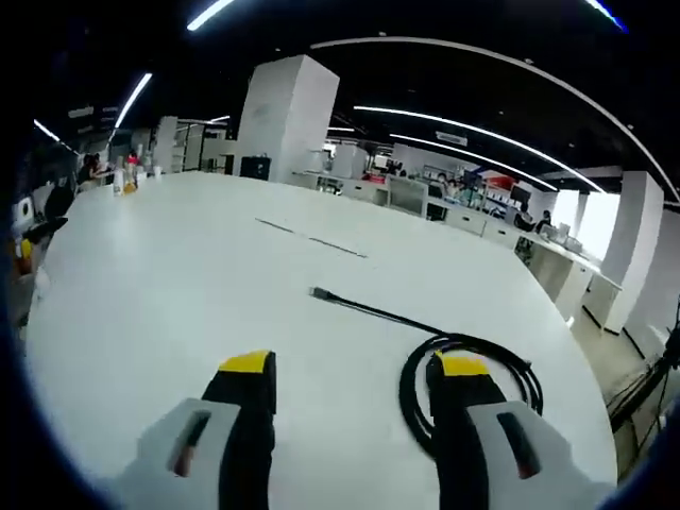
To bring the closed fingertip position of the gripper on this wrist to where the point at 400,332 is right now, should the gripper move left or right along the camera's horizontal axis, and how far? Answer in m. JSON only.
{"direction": "right", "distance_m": 0.041}

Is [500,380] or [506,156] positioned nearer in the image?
[500,380]

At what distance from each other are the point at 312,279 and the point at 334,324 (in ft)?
0.300

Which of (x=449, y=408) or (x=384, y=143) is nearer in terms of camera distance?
(x=449, y=408)

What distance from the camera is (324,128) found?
318.3cm

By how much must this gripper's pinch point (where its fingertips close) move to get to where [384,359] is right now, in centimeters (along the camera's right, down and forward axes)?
(1.8, 3.7, 6.3)

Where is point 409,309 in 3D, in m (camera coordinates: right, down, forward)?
(0.073, 0.064, 0.274)

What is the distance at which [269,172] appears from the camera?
9.153 feet

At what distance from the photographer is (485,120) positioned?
3188mm

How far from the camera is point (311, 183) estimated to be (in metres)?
3.031

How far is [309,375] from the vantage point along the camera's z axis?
0.161 m

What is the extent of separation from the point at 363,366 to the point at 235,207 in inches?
23.69

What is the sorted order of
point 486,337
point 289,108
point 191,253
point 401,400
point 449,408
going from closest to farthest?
1. point 449,408
2. point 401,400
3. point 486,337
4. point 191,253
5. point 289,108

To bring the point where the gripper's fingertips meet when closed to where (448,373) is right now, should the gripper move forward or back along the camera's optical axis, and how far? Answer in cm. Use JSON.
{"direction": "back", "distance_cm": 4.6}

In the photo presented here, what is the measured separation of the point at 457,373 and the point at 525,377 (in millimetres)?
190

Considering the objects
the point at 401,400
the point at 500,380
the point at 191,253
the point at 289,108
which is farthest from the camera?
the point at 289,108

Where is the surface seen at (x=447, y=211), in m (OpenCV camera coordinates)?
(0.945, -0.467, 2.040)

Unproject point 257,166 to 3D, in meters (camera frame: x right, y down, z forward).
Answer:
(-1.246, -1.227, 2.587)

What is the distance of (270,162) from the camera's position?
2713 millimetres

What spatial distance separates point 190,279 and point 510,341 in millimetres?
432

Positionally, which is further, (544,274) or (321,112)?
(321,112)

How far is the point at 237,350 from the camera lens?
0.541 ft

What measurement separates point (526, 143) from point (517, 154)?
3.365 feet

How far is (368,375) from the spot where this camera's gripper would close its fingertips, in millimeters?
61

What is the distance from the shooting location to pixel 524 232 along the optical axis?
6.856ft

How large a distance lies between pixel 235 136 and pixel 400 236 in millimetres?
3703

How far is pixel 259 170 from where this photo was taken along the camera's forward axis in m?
2.616
